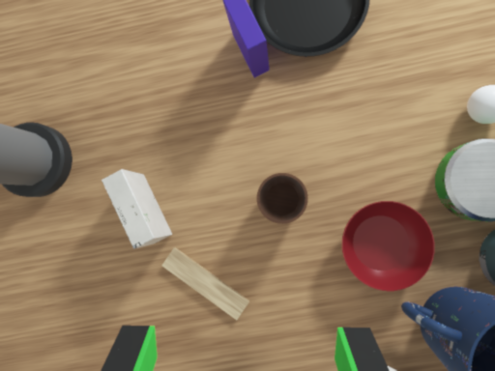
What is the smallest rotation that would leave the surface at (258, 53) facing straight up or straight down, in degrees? About 90 degrees.
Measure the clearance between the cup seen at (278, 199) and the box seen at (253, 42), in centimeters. About 12 cm.
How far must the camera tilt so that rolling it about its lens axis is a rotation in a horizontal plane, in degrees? About 7 degrees.
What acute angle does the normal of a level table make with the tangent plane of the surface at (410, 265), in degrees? About 42 degrees.
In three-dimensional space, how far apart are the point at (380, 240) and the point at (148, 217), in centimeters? About 25 cm.
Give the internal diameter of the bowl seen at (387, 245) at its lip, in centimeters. About 9 cm.
